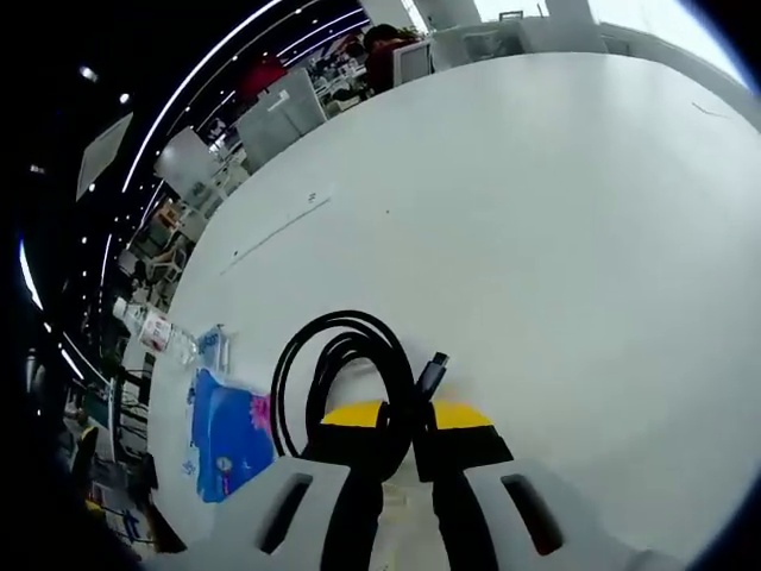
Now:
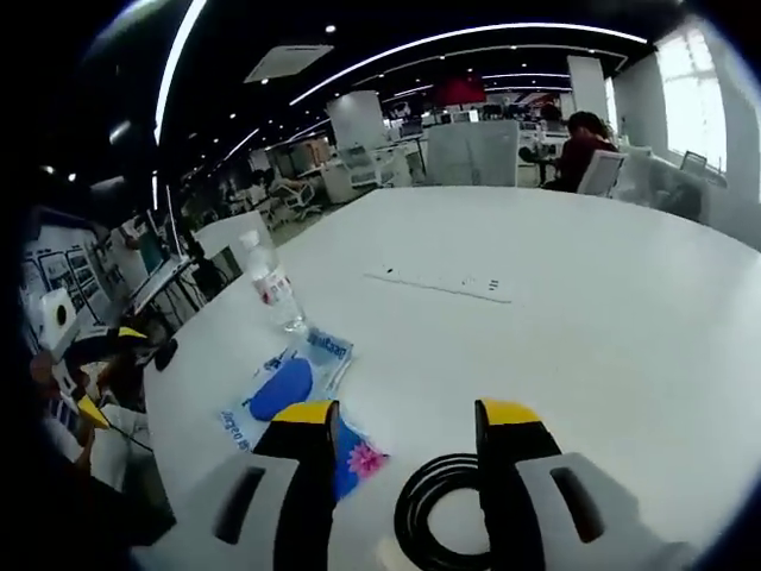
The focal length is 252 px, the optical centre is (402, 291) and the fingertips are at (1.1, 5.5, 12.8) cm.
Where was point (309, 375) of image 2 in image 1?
[210, 376]
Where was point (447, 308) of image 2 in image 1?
[283, 241]
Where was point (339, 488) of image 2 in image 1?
[257, 443]
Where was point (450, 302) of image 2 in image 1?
[284, 236]
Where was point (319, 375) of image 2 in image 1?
[214, 370]
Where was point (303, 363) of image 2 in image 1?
[204, 372]
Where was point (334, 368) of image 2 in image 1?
[217, 354]
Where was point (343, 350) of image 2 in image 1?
[215, 335]
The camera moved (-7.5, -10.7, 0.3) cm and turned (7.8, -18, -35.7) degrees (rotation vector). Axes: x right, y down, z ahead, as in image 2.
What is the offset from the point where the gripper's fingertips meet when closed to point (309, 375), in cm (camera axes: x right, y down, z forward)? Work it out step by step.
Same point in image 1: (210, 376)
Lens distortion: too large to triangulate
Estimated depth ≈ 30.5 cm
Right of the camera ≈ -12.4 cm
Down from the camera ≈ 11.1 cm
Offset = (right, down, depth) − fingertips = (-12.4, 11.1, 30.5) − (1.1, 5.5, 12.8) = (-13.5, 5.6, 17.7) cm
Between the fingers? no
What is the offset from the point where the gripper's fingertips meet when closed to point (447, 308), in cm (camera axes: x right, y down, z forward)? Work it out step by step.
Same point in image 1: (283, 241)
Lens distortion: too large to triangulate
Estimated depth ≈ 37.2 cm
Right of the camera = (x − centre x) × depth ÷ focal length = (447 − 402) × 37.2 ÷ 252 = 6.6 cm
Down from the camera = (y − centre y) × depth ÷ focal length = (308 − 291) × 37.2 ÷ 252 = 2.5 cm
Offset = (right, down, depth) − fingertips = (6.6, 2.5, 37.2) − (1.1, 5.5, 12.8) = (5.5, -3.0, 24.4) cm
Between the fingers? no
